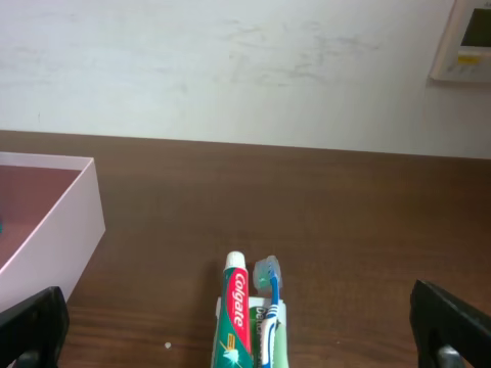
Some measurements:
Q: the move, not forward, that aims the claw at the toothpaste tube at (232, 346)?
1: right 0.4 cm, then down 11.5 cm 2: right 0.4 cm, then up 11.5 cm
A: 1
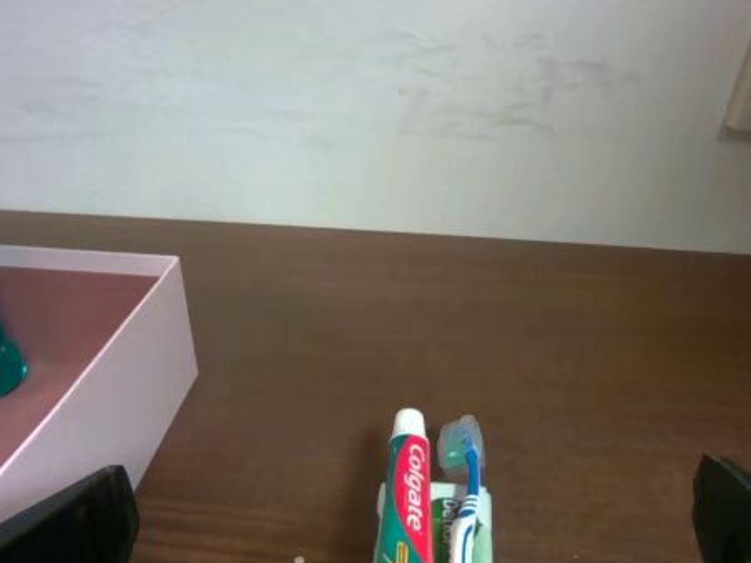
Q: the move, not forward, that aims the claw at the toothpaste tube at (404, 562)?
1: right 0.4 cm, then up 11.5 cm 2: right 0.4 cm, then down 11.5 cm
A: 2
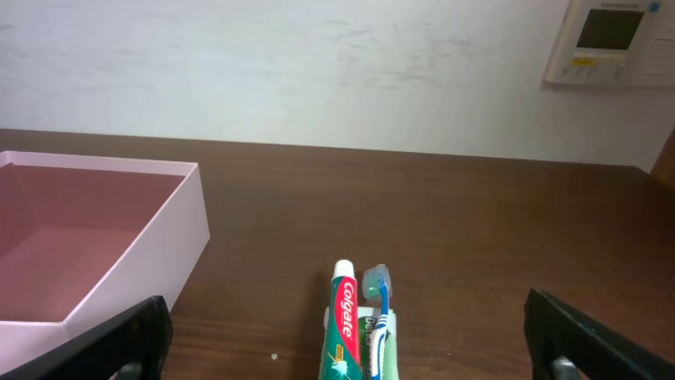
Q: the move, not forward, that aims the claw at the toothpaste tube at (341, 357)?
1: right 0.4 cm, then down 11.5 cm 2: right 0.4 cm, then up 11.5 cm
A: 1
